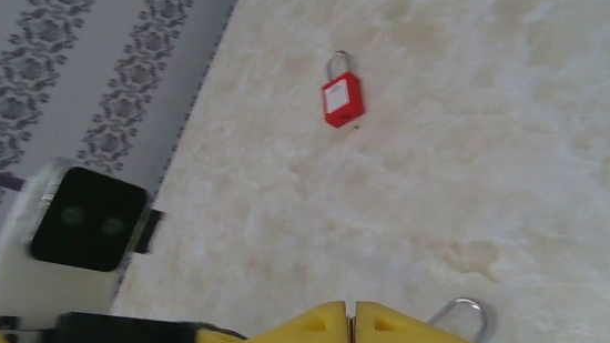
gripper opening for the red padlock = 4.3 centimetres.
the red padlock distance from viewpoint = 43.7 centimetres.
